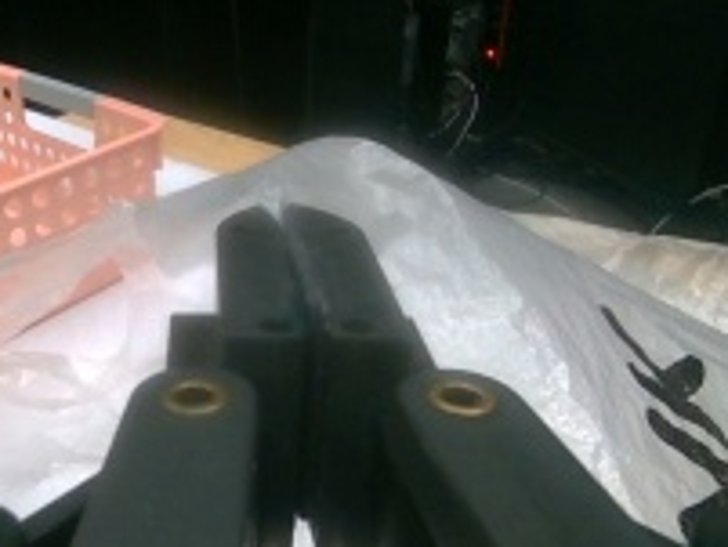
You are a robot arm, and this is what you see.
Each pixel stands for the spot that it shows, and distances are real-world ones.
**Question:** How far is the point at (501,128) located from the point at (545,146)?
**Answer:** 0.13m

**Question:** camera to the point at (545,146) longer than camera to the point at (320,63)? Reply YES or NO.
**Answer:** YES

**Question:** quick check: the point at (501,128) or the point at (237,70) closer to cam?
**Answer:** the point at (237,70)

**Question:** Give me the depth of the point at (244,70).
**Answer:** 1.58m

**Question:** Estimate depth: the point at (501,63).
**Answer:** 2.07m

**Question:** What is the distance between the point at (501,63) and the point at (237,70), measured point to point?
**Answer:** 0.77m

